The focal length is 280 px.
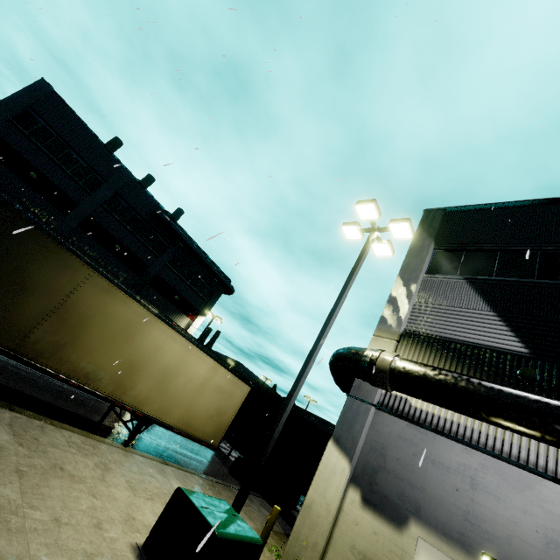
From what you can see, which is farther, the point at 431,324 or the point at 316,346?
the point at 431,324

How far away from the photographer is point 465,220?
12719 mm

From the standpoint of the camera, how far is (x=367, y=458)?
8.60 m

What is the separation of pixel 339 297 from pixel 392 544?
253 inches

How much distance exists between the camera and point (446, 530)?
22.3ft

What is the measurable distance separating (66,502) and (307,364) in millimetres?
5371

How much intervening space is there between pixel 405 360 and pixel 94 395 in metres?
9.02

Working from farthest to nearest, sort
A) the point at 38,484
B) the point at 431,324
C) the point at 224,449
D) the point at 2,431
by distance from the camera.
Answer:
the point at 224,449 > the point at 431,324 > the point at 2,431 > the point at 38,484

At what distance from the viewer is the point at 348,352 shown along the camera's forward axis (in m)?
9.63

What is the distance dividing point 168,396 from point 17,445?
4204mm

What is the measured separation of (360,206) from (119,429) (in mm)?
12357

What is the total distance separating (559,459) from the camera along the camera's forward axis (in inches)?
261

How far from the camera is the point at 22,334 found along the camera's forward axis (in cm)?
658

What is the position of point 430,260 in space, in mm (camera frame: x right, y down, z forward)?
(6607, -867, 12328)

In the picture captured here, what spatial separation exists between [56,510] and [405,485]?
8.00 metres

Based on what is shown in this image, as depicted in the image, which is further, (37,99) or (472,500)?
(37,99)

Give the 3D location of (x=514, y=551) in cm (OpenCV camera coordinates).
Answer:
(511, 591, 609)

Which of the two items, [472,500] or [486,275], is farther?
[486,275]

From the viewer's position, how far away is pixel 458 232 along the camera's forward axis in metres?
12.5

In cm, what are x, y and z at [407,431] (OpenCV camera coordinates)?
(388, 462, 852)

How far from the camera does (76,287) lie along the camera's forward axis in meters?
7.27

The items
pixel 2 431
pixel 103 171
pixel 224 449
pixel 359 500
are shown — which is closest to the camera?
pixel 2 431

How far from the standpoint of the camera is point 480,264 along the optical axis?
36.3 ft
